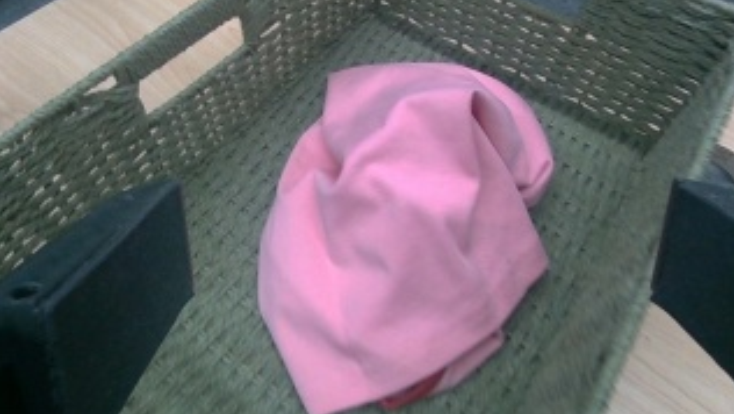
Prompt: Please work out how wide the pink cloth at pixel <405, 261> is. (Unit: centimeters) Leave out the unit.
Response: 16.2

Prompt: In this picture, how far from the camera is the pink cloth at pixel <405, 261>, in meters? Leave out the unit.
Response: 0.256

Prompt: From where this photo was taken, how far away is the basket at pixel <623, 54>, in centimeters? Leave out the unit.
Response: 32.9

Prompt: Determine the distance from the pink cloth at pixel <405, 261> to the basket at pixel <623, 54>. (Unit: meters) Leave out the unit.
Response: 0.203

